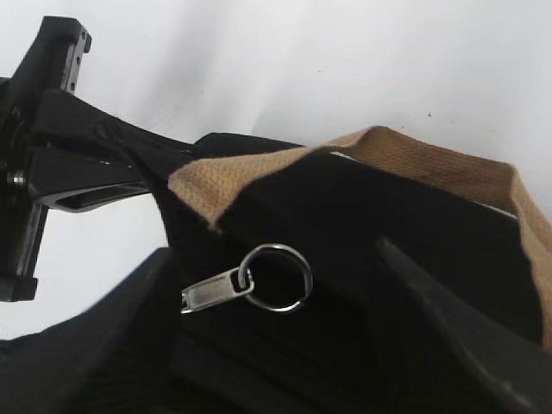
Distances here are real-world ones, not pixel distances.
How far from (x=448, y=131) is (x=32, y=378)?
280mm

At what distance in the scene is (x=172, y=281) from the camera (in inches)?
4.41

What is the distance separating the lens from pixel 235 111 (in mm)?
334

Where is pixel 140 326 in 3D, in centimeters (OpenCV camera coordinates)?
(-2.9, 2.8, 8.9)

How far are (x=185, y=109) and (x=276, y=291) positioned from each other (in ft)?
0.799

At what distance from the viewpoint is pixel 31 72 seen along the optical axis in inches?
7.61

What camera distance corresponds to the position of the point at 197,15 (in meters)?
0.349

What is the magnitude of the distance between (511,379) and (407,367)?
0.106ft

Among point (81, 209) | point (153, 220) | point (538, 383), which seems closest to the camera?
point (538, 383)

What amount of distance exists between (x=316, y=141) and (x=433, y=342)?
24.5cm

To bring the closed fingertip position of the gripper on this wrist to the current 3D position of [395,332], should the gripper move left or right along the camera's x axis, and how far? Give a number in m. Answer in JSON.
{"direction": "right", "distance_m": 0.028}

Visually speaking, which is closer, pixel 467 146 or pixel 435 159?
pixel 435 159

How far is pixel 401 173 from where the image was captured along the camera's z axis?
0.239 m

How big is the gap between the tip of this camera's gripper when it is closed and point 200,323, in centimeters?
3.4

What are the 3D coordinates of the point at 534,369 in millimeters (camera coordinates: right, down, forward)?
(39, 27, 65)

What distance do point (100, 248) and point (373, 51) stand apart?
271 millimetres

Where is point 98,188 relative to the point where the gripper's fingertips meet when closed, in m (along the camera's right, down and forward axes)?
(-0.080, -0.027, 0.071)

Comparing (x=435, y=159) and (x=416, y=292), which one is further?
(x=435, y=159)

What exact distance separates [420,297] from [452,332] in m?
0.012

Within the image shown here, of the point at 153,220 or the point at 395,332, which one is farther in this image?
the point at 153,220

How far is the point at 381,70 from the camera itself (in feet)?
0.997

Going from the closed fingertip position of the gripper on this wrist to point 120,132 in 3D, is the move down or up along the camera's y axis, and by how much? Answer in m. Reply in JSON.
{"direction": "up", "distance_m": 0.047}

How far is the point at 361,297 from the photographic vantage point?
0.420 ft

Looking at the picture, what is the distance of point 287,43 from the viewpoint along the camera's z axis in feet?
1.069

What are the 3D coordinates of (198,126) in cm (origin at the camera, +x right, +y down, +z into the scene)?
(-6.4, -5.3, 34.2)

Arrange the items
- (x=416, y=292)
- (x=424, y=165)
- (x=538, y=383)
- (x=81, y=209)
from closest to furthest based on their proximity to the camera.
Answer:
(x=538, y=383) < (x=416, y=292) < (x=81, y=209) < (x=424, y=165)

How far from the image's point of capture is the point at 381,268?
0.105 metres
